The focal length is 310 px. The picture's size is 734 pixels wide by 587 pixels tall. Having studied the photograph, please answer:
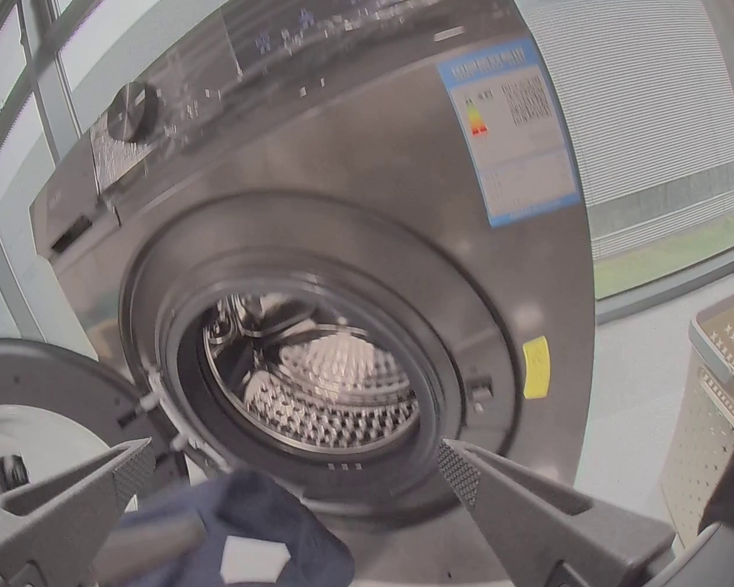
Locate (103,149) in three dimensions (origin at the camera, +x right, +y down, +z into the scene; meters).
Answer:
(-0.244, -0.143, 0.203)

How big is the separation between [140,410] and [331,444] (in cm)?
28.1

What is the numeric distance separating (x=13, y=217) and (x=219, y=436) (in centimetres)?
238.7

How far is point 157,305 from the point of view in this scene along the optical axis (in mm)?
281

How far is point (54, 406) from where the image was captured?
22.1cm

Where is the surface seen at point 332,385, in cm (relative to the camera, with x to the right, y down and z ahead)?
(-6.8, 19.2, 62.3)

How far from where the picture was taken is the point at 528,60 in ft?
0.512

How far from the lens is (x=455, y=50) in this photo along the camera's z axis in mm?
159

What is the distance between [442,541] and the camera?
0.352 m

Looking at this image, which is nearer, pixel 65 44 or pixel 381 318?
pixel 381 318

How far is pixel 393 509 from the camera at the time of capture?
1.112ft

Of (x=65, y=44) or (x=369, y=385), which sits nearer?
(x=369, y=385)

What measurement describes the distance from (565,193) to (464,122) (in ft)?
0.263

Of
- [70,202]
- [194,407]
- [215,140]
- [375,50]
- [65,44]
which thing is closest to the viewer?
[375,50]

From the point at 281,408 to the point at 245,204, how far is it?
44.4cm

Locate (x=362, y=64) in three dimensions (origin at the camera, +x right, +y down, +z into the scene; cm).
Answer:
(0.4, -14.4, 16.6)

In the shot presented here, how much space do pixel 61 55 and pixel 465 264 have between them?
2051mm

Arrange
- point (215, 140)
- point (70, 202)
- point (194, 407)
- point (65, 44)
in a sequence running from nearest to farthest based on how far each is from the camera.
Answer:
1. point (215, 140)
2. point (70, 202)
3. point (194, 407)
4. point (65, 44)

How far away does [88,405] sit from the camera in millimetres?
251

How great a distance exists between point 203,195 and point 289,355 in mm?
484

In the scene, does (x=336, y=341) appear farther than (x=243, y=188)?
Yes

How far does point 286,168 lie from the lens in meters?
0.200

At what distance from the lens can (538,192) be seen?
18.7 centimetres
